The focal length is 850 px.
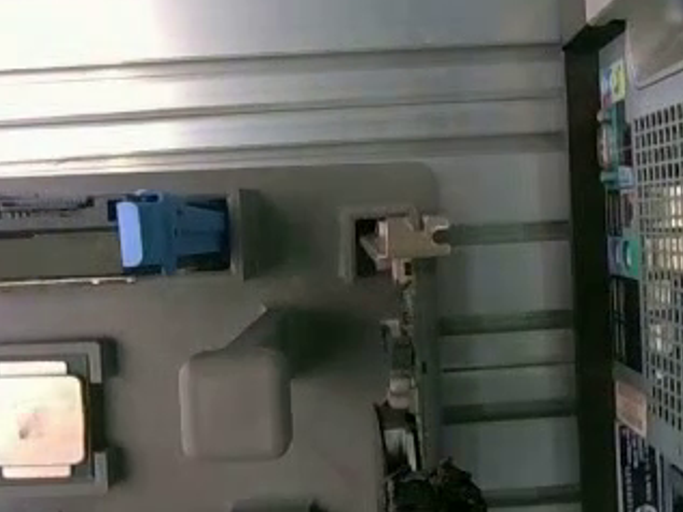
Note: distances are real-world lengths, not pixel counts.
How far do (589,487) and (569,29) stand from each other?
19.4cm

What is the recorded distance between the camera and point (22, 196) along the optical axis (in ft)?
0.750

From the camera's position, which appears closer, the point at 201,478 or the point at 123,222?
the point at 123,222

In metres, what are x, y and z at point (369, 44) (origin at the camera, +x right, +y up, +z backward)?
(0.013, 0.093, -0.371)

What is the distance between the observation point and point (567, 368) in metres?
0.373

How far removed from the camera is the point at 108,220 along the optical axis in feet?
0.727

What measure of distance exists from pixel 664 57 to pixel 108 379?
0.258m

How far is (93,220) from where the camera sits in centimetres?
22.2

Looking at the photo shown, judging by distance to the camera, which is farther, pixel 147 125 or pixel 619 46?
pixel 147 125

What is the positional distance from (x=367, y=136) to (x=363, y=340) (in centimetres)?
9.0

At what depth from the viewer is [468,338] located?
37.5 centimetres

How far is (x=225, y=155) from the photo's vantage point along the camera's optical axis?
14.86 inches

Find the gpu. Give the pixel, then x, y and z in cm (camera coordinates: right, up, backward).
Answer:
[401, 384], at (2.2, -4.6, -30.2)

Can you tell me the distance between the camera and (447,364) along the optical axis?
0.377 meters

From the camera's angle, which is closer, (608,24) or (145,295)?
(608,24)

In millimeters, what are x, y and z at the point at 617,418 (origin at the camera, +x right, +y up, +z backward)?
(117, -69, -352)

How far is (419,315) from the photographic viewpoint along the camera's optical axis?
30.2cm

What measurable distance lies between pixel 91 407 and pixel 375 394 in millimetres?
121
